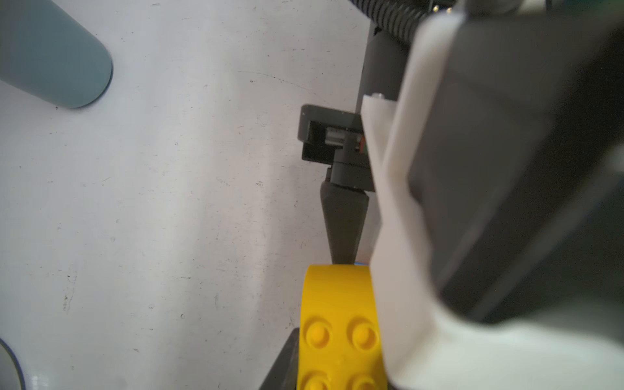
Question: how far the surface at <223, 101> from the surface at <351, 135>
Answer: The distance separating the surface at <223, 101> and the surface at <351, 135> is roughly 0.164 metres.

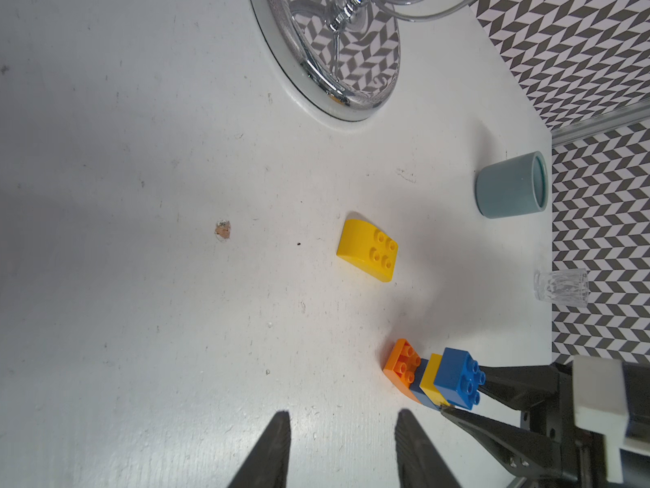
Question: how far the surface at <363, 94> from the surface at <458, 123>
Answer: The distance separating the surface at <363, 94> and the surface at <458, 123> is roughly 0.226 metres.

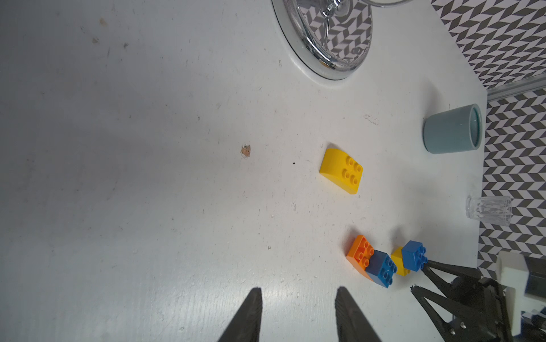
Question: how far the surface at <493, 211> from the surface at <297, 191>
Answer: The distance separating the surface at <493, 211> and the surface at <297, 191> is roughly 0.594 metres.

